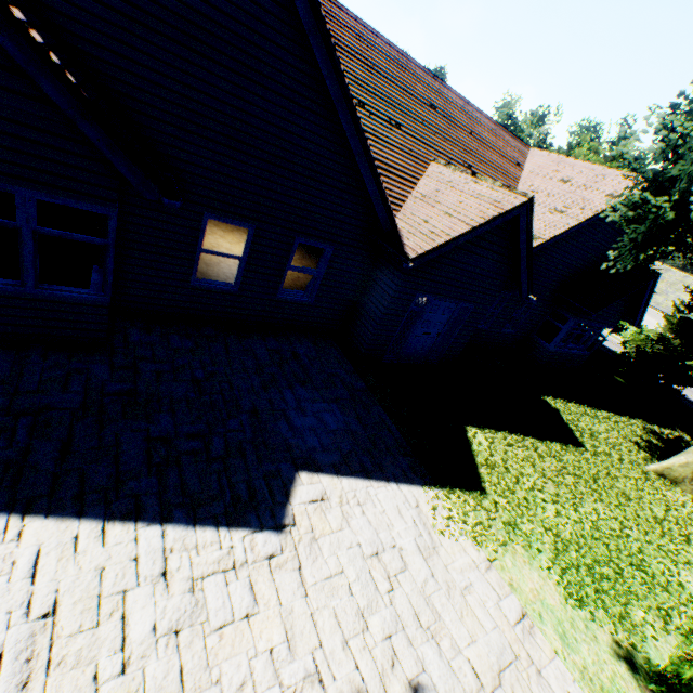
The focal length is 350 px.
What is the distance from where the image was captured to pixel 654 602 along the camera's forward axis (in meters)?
6.38

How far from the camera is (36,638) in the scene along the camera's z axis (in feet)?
10.3

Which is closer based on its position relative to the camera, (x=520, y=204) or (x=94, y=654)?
(x=94, y=654)

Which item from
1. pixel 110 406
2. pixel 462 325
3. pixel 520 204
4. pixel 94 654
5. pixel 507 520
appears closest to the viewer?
pixel 94 654

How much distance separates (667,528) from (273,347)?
10848 millimetres

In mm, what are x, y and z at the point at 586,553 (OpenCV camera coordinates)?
(4648, 4018, 6715)

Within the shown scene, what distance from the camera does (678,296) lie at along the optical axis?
38.3 metres

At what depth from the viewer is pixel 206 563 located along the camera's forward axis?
13.6 feet

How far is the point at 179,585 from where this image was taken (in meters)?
3.88

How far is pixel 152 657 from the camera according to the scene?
131 inches

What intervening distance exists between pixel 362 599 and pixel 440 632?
1124 millimetres

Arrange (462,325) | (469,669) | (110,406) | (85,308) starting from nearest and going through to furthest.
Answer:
(469,669), (110,406), (85,308), (462,325)

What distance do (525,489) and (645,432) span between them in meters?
10.1

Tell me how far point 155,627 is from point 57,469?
2.31 metres

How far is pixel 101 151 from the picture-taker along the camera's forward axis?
14.3ft

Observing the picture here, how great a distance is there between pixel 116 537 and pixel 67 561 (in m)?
0.45

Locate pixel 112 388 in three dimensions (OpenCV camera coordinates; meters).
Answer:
(-3.86, 0.69, 5.71)

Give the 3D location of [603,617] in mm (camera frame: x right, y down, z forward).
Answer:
(4215, 4446, 5680)

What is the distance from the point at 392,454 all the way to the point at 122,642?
4868 millimetres

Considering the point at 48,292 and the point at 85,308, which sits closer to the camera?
the point at 48,292

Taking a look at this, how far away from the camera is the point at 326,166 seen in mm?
7336

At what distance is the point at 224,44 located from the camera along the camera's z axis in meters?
5.51

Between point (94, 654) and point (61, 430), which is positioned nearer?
point (94, 654)
